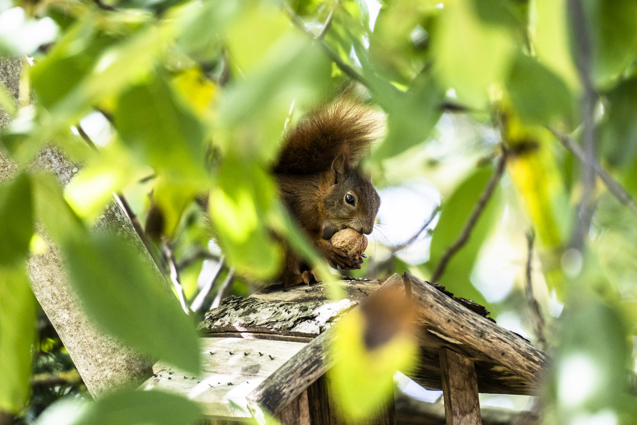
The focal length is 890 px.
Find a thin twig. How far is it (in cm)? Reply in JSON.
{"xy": [125, 206], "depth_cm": 86.6}
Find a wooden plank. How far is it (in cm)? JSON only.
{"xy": [286, 310], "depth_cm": 71.9}
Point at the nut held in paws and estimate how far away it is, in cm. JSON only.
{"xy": [350, 242], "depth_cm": 89.0}
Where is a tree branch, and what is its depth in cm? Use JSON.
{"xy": [472, 217], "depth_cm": 79.5}
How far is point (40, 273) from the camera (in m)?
0.683
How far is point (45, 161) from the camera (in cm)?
66.2
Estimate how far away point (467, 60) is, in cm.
41.1
